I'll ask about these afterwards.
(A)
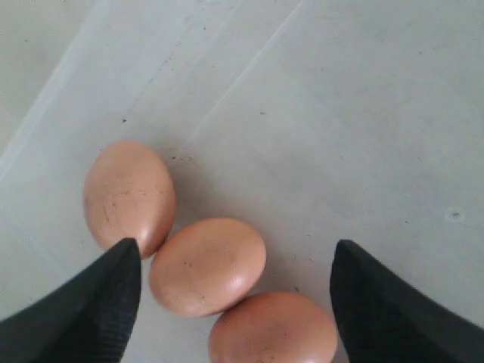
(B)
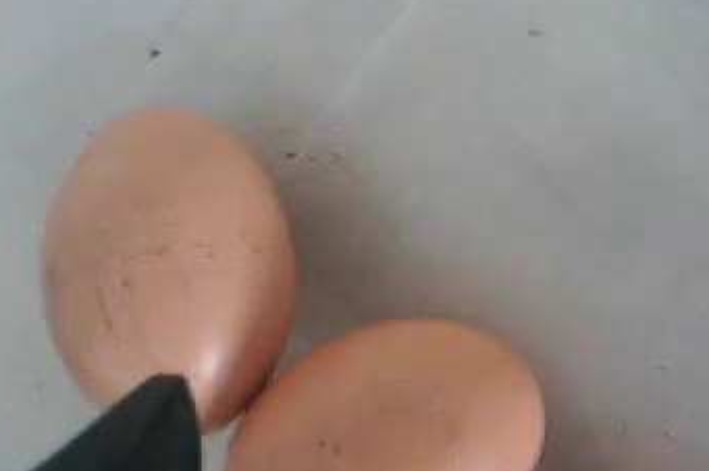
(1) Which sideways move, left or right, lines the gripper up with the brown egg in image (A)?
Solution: Left.
